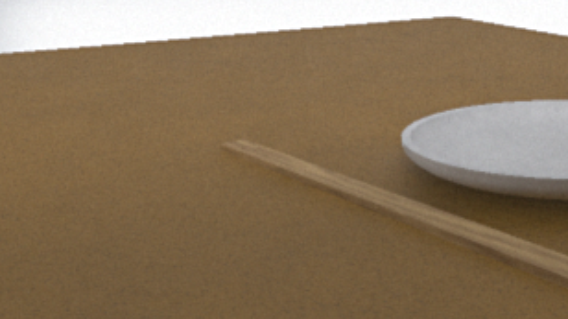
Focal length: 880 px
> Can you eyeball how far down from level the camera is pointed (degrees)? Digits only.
15
